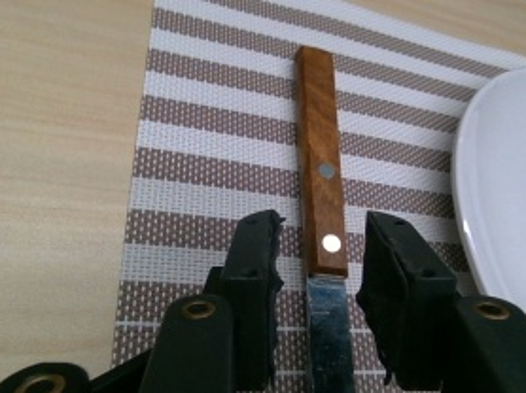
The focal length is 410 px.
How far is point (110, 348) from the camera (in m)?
0.107
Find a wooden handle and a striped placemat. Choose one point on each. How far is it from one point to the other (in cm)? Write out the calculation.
Wooden handle: pixel (318, 153), depth ≈ 14.5 cm
Striped placemat: pixel (212, 174), depth ≈ 13.8 cm
Gap in the image plane ≈ 3.7 cm
Depth gap = 14.5 - 13.8 = 0.7 cm
Straight-line distance = √(gap in the image plane² + depth gap²) = √(3.7² + 0.7²) = 3.8 cm
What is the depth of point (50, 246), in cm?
11.3
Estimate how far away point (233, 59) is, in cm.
16.4
